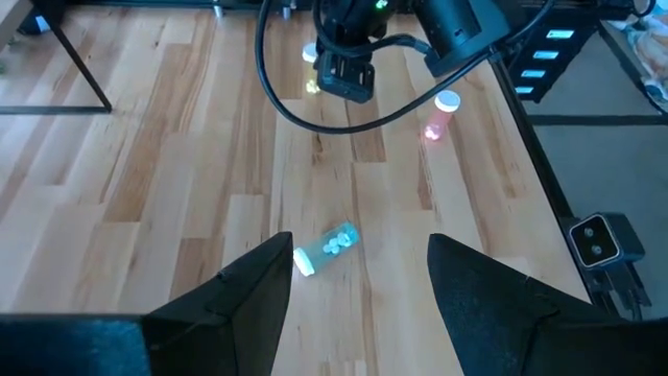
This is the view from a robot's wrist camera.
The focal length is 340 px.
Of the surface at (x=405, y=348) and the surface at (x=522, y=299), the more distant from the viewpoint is the surface at (x=405, y=348).
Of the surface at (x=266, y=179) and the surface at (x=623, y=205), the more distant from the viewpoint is the surface at (x=623, y=205).
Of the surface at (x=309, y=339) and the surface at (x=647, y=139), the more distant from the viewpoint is the surface at (x=647, y=139).
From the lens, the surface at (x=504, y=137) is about 43.4 cm away.
